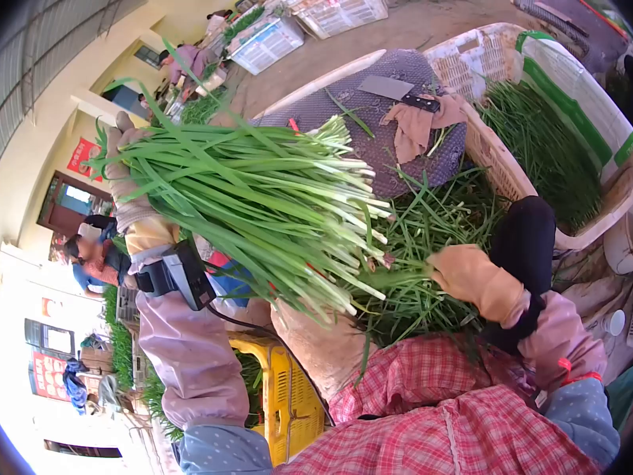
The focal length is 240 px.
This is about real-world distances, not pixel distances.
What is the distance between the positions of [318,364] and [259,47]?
90.68 inches

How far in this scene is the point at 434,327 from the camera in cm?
41.2

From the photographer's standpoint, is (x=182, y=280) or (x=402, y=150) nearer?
(x=182, y=280)

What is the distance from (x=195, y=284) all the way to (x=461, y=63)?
94.3 centimetres

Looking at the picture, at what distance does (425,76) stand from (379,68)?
155 millimetres

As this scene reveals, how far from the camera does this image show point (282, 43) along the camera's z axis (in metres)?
1.637

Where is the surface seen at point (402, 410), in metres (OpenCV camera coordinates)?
(0.124, 0.252, 0.271)

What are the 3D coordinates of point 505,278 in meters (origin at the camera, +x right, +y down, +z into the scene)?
(0.243, 0.055, 0.241)

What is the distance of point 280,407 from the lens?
551mm

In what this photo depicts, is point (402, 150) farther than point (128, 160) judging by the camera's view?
Yes

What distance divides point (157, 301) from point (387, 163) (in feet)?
1.579

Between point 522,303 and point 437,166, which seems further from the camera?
point 437,166

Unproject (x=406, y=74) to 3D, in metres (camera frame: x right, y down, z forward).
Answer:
(0.246, -0.444, 0.522)

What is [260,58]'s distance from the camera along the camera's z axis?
5.730ft

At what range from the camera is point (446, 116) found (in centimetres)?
42.5

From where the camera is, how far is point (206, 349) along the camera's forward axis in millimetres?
234

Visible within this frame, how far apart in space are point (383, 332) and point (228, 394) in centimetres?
40.0

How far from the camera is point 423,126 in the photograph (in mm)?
452

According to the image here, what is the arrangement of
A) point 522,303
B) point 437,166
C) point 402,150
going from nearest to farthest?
point 522,303 < point 437,166 < point 402,150

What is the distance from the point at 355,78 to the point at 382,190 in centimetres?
40.5

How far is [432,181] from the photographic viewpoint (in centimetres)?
43.5

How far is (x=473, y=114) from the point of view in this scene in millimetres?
414

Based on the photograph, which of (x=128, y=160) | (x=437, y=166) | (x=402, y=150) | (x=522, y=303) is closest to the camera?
(x=128, y=160)
